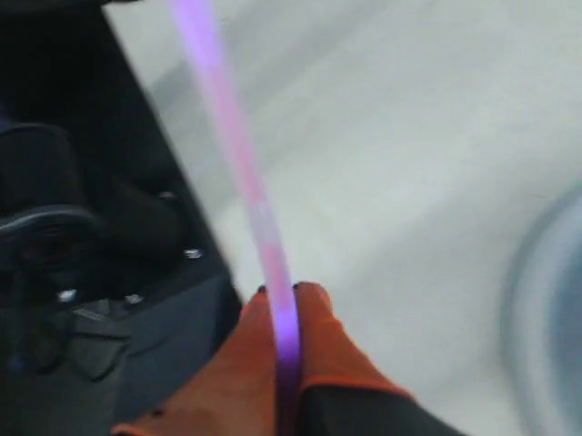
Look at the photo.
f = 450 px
Query: What depth would a depth sensor at the camera report for the point at <260, 115> (cm)? Leave out the unit.
Result: 46.4
Query: Which is at a greater distance from the camera, the point at <367, 203> or the point at <471, 255>?
Result: point at <367, 203>
Query: Give the 3D distance separating the point at <260, 115> and the point at <114, 264>. Measure in cm. Leave out the unit.
Result: 20.3
Query: Length of the straight line joining the point at <122, 241> and the point at <167, 397> (cm)? Leave out the unit.
Result: 14.7
Query: is the point at <163, 203> more distant from the lens than the point at <122, 241>
Write 1 for yes and 0 for no.
Result: 1
